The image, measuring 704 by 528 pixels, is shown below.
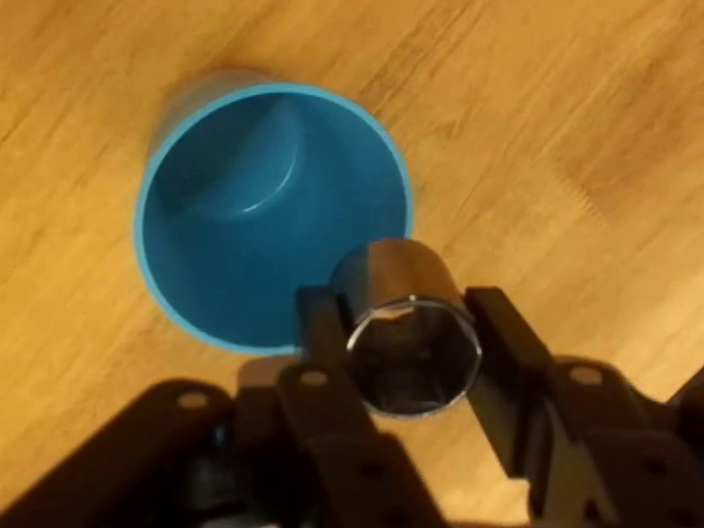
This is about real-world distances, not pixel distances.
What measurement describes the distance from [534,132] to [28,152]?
0.615ft

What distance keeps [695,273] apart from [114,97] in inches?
10.09

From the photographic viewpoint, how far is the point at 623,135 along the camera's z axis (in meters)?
0.335

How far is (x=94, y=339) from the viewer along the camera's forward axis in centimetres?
30.6

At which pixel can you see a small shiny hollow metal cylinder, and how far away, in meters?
[404,274], 0.165 meters

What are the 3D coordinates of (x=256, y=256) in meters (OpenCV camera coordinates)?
(-0.032, -0.002, 0.274)

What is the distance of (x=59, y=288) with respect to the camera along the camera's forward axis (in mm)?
294

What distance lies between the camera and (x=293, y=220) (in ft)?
0.929

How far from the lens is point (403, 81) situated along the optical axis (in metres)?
0.299

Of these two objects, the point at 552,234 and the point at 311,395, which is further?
the point at 552,234

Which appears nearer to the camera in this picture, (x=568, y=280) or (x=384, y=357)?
(x=384, y=357)

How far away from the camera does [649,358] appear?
0.386 meters

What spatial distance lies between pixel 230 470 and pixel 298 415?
0.040 ft

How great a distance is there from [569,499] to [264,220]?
0.618ft

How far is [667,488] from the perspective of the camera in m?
0.099

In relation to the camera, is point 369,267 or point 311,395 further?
point 369,267

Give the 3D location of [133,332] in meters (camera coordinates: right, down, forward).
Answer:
(-0.084, 0.027, 0.310)

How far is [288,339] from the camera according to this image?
23.0cm
